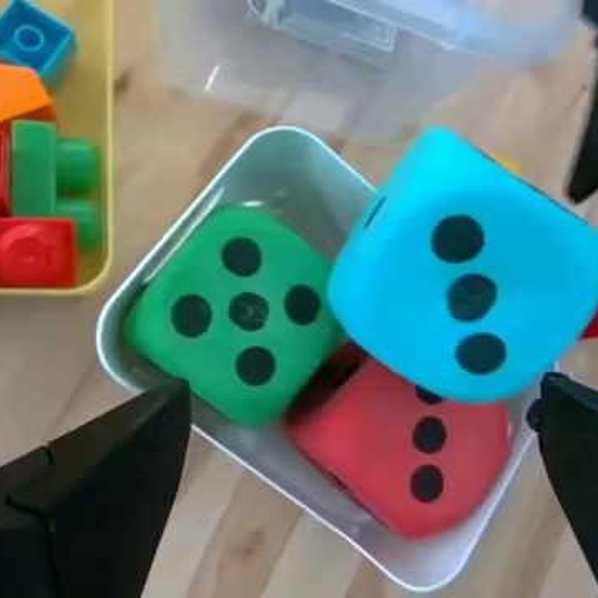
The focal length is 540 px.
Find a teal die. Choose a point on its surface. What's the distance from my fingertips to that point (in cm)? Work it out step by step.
Where the fingertips would meet: at (363, 397), depth ~ 11.0 cm
Teal die: at (467, 289), depth ~ 18.5 cm
Forward = object depth - fingertip depth = 18.5 - 11.0 = 7.5 cm
Right of the fingertips ~ 4.3 cm
Down from the fingertips ~ -2.4 cm
Straight-line distance = sqrt(forward**2 + right**2 + down**2) = sqrt(7.5**2 + 4.3**2 + (-2.4)**2) = 9.0 cm
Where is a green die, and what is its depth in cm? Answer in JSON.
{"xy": [235, 316], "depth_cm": 22.8}
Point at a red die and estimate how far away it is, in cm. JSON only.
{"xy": [417, 439], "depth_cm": 24.5}
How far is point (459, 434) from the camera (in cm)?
25.1
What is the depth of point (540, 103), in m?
0.397
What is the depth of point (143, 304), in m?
0.223
